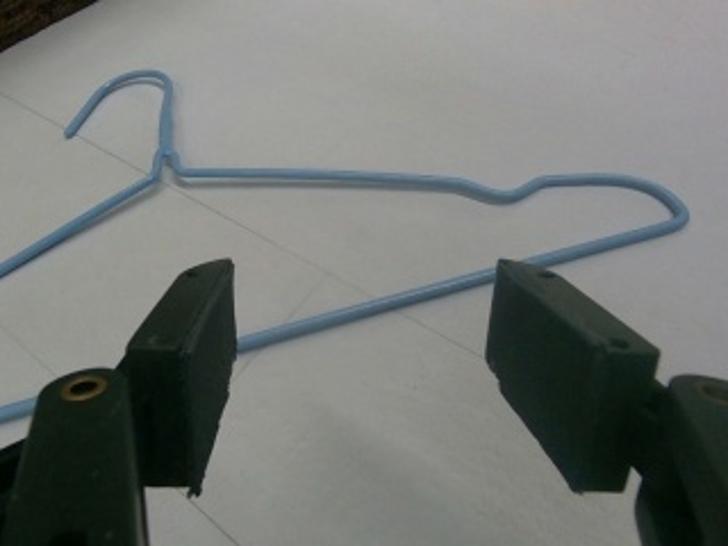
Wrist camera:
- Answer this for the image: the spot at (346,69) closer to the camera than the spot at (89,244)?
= no
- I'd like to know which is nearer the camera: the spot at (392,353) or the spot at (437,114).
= spot at (392,353)
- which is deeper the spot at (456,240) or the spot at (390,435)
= spot at (456,240)
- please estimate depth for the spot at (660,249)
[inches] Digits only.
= 7.9
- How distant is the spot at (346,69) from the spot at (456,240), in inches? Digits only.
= 5.3
